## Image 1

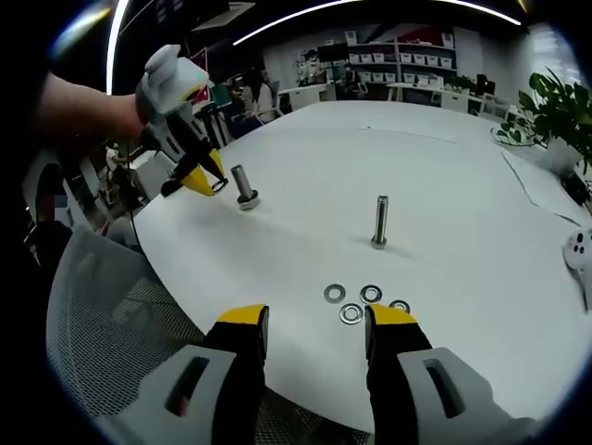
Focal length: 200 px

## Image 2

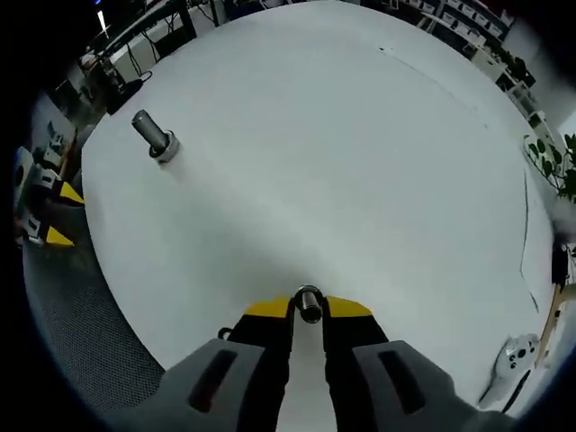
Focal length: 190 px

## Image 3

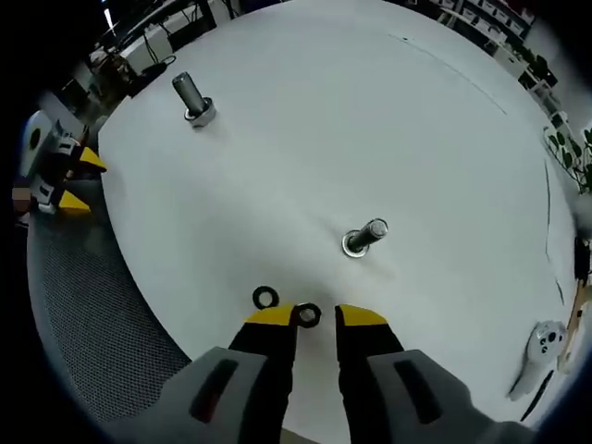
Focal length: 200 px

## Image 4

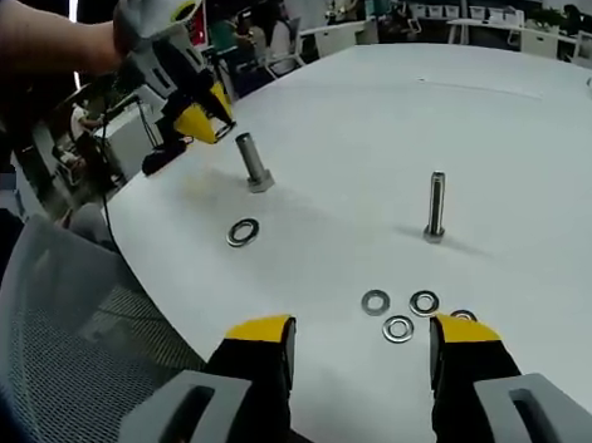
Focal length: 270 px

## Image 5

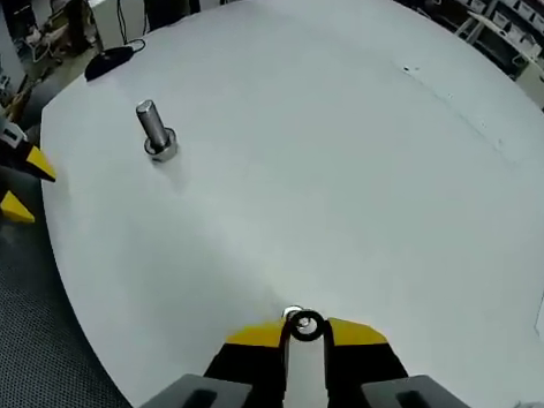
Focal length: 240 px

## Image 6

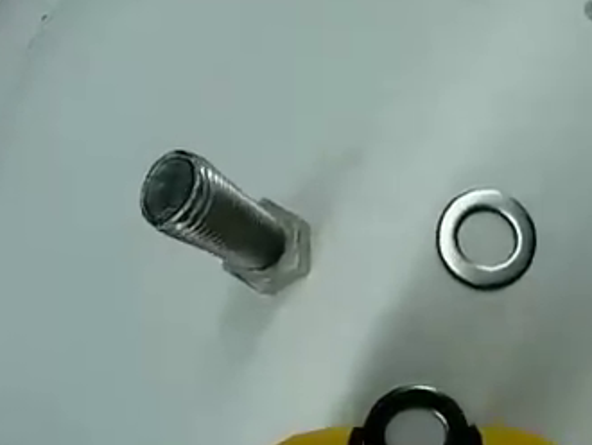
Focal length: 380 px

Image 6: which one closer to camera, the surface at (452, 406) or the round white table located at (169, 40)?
The surface at (452, 406) is the nearer one.

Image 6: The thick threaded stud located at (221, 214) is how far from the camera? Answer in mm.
Close to 94 millimeters.

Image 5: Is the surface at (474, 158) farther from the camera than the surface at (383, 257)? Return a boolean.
true

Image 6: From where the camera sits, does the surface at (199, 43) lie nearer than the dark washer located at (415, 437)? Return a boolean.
false

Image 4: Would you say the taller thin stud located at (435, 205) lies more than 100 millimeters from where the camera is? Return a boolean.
true

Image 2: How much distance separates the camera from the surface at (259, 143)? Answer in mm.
Estimated at 171 millimeters.

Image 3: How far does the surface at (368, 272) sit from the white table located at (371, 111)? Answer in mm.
I'd say 156 millimeters.

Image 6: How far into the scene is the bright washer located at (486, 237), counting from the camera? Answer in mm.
That's 121 millimeters.

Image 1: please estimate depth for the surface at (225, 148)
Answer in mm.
Roughly 641 millimeters from the viewpoint.

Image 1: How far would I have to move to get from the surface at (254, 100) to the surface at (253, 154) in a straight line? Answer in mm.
roughly 2281 millimeters

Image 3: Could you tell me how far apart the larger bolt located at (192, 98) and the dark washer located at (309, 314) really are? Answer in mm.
About 224 millimeters.

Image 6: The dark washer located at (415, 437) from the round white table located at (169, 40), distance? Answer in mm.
About 240 millimeters apart.

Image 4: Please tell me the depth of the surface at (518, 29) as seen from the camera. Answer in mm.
The camera is 1405 millimeters from the surface at (518, 29).

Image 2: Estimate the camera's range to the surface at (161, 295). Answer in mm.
131 millimeters, roughly.

